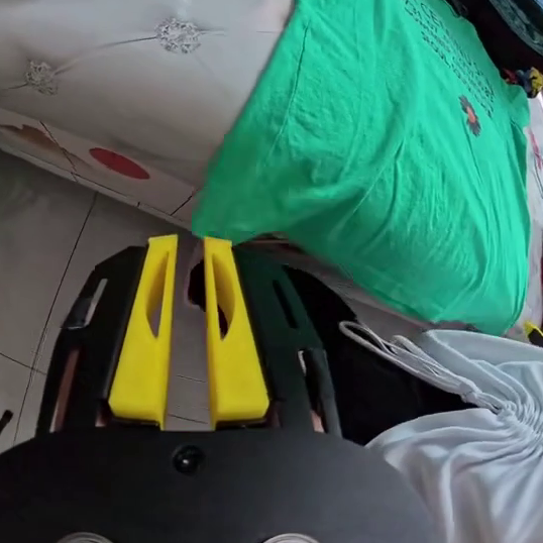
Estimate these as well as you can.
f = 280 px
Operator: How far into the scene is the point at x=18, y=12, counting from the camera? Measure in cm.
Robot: Looks like 12.2cm.
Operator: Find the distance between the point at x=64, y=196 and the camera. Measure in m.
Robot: Close to 0.939m.
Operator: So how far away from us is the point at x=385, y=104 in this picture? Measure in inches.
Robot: The point at x=385, y=104 sits about 12.5in away.
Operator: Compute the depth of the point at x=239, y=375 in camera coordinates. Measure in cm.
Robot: About 7.3cm.
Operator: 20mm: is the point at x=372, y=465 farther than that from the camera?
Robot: yes
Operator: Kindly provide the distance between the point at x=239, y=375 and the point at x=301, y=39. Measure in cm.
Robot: About 34.6cm apart.
